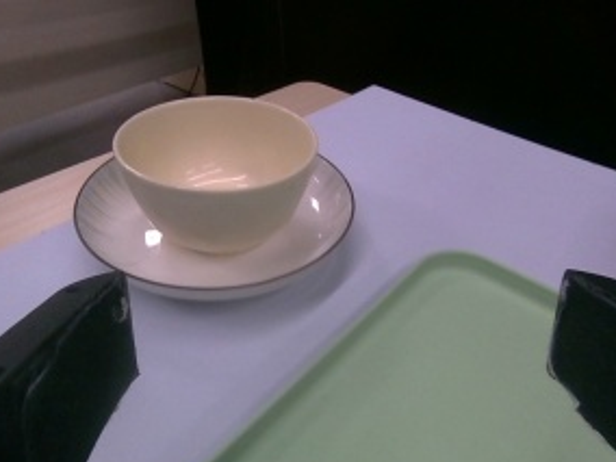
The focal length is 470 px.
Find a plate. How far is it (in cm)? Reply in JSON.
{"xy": [111, 220], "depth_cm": 30.9}
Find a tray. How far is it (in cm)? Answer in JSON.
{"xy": [428, 428], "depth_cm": 21.8}
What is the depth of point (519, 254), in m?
0.323
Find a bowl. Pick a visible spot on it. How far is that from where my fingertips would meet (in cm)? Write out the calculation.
Where the fingertips would meet: at (335, 287), depth ~ 11.2 cm
Bowl: at (213, 152), depth ~ 33.1 cm
Ahead = object depth - fingertip depth = 33.1 - 11.2 = 21.9 cm
Right of the fingertips ~ -6.5 cm
Down from the fingertips ~ -8.2 cm
Distance = sqrt(ahead**2 + right**2 + down**2) = sqrt(21.9**2 + (-6.5)**2 + (-8.2)**2) = 24.3 cm
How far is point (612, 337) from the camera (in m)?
0.077
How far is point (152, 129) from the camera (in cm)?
30.1
